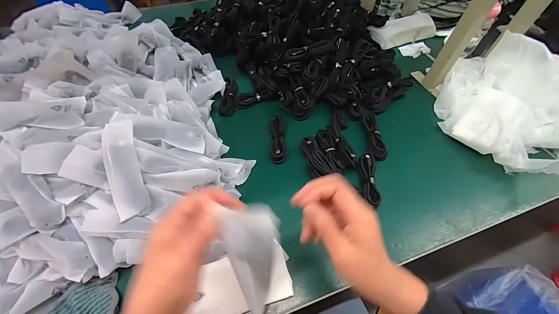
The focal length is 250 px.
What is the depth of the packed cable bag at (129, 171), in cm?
36.5
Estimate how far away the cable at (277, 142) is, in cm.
50.8
